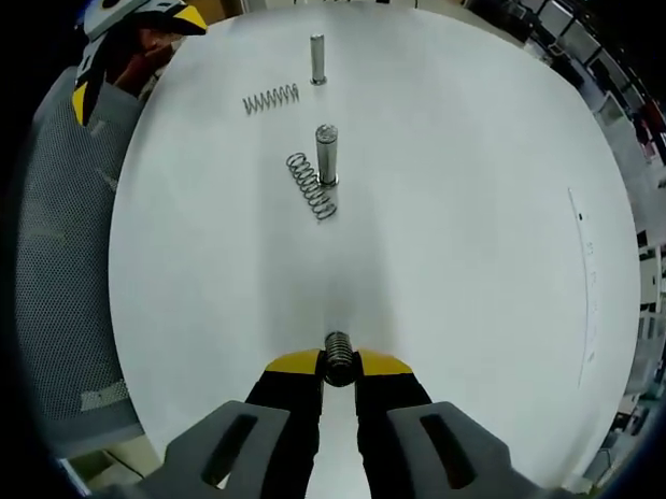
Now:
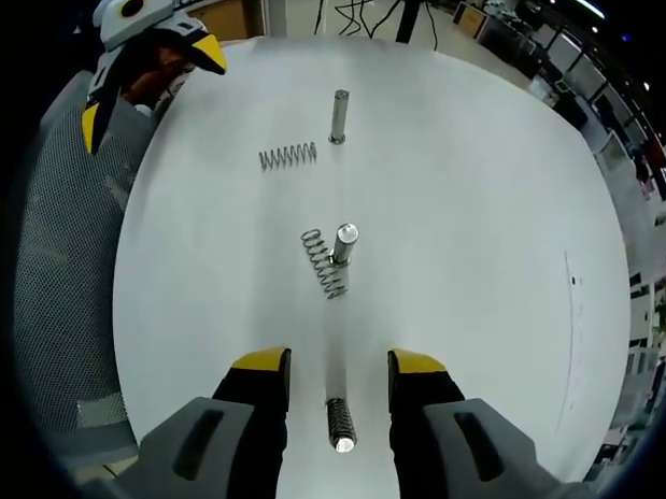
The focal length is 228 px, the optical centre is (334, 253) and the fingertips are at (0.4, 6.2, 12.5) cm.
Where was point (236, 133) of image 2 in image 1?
[221, 90]
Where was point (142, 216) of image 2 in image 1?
[135, 179]
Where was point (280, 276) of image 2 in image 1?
[268, 204]
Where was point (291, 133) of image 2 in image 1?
[273, 80]
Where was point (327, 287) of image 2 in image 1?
[317, 208]
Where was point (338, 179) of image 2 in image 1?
[321, 113]
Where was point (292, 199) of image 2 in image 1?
[276, 134]
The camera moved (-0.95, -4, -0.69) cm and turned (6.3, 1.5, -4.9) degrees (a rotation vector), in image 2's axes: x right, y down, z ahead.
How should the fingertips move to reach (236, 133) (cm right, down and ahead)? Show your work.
In image 1: (221, 90)
Lens distortion: too large to triangulate
Depth by eye: about 20.4 cm
Right of the camera: about -10.6 cm
Down from the camera: about -12.8 cm
From the fingertips = (right, down, depth) - fingertips = (-10.6, -12.8, 20.4) - (0.4, 6.2, 12.5) = (-11.0, -19.0, 7.9) cm
Between the fingers? no
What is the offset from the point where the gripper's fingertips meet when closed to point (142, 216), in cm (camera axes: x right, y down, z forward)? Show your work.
In image 1: (135, 179)
Lens distortion: too large to triangulate
Depth by eye: about 17.3 cm
Right of the camera: about -20.1 cm
Down from the camera: about -3.8 cm
From the fingertips = (right, down, depth) - fingertips = (-20.1, -3.8, 17.3) - (0.4, 6.2, 12.5) = (-20.5, -10.0, 4.8) cm
Between the fingers? no
